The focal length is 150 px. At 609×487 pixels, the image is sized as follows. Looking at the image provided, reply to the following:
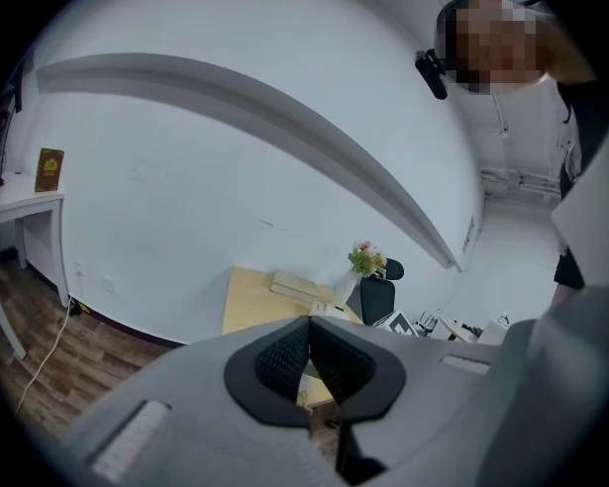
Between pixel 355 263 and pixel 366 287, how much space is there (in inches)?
14.14

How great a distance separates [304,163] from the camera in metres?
0.684

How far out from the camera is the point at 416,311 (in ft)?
6.061

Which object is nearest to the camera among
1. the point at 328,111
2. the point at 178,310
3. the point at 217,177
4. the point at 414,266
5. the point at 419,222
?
the point at 328,111

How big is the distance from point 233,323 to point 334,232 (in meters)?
0.688

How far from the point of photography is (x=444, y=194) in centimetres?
97.3

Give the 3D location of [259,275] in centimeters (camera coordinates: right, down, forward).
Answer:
(-22.5, 16.2, 72.8)

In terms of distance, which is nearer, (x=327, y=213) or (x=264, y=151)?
(x=264, y=151)

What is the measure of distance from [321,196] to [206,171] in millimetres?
563

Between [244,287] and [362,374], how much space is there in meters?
0.603

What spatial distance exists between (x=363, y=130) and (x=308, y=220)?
523mm

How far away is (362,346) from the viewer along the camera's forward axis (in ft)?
0.210

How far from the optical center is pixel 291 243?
792mm

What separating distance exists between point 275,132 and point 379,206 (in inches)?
30.73

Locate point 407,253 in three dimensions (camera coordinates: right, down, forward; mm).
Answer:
(979, 98, 1244)

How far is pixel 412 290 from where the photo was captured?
1.535 meters

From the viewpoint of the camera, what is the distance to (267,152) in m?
0.611

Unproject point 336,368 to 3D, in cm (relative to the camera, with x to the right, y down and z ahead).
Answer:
(1.9, 7.8, 7.5)

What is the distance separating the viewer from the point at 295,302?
63.0 cm

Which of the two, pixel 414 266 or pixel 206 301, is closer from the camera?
pixel 206 301

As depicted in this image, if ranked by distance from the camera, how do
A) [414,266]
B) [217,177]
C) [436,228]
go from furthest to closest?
[414,266], [436,228], [217,177]

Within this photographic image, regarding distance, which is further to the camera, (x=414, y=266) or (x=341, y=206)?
(x=414, y=266)

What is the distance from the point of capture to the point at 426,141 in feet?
2.375
